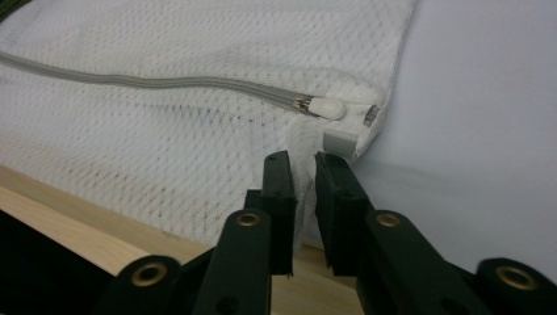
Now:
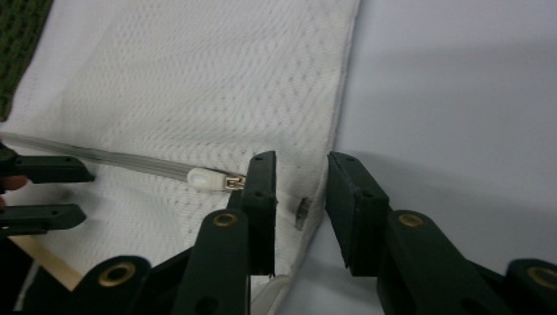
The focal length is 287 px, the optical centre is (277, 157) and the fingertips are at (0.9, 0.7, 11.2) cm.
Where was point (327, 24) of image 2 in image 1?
[395, 3]
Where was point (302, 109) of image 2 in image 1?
[368, 56]
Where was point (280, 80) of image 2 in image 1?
[350, 35]
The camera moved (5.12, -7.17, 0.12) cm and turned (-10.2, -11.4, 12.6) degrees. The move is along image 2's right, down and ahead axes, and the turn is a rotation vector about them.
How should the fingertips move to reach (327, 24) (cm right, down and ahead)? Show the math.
In image 1: (395, 3)
Lens distortion: small
Corrected for the turn = (395, 3) rotated by (10.2, 11.4, -12.6) degrees = (437, -129)
Shift in y = -129 − 24 = -153 px
Pixels from centre = -129 − 157 = -286 px
Depth = (focal length × move down − pixels from centre × move ahead) / shift = (287 × (-7.17) − (-286) × 0.12) / (-153) = (-2057.79 − (-34.32)) / (-153) = -2023.47 / (-153) = 13.2 cm
Right of the camera = (x − centre x) × depth / focal length = (327 − 277) × 13.2 / 287 = 2.3 cm
Down from the camera = (y − centre y) × depth / focal length = (24 − 157) × 13.2 / 287 = -6.1 cm
Offset = (right, down, depth) − fingertips = (2.3, -6.1, 13.2) − (0.9, 0.7, 11.2) = (1.4, -6.8, 2.0) cm
If I closed now, would that point be between the fingertips? no
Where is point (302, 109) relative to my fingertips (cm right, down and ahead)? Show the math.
In image 1: (368, 56)
Lens distortion: small
Corrected for the turn = (368, 56) rotated by (10.2, 11.4, -12.6) degrees = (412, -46)
Shift in y = -46 − 109 = -155 px
Pixels from centre = -46 − 157 = -203 px
Depth = (focal length × move down − pixels from centre × move ahead) / shift = (287 × (-7.17) − (-203) × 0.12) / (-155) = (-2057.79 − (-24.36)) / (-155) = -2033.43 / (-155) = 13.1 cm
Right of the camera = (x − centre x) × depth / focal length = (302 − 277) × 13.1 / 287 = 1.1 cm
Down from the camera = (y − centre y) × depth / focal length = (109 − 157) × 13.1 / 287 = -2.2 cm
Offset = (right, down, depth) − fingertips = (1.1, -2.2, 13.1) − (0.9, 0.7, 11.2) = (0.2, -2.9, 1.9) cm
If I closed now, would that point be between the fingertips? no
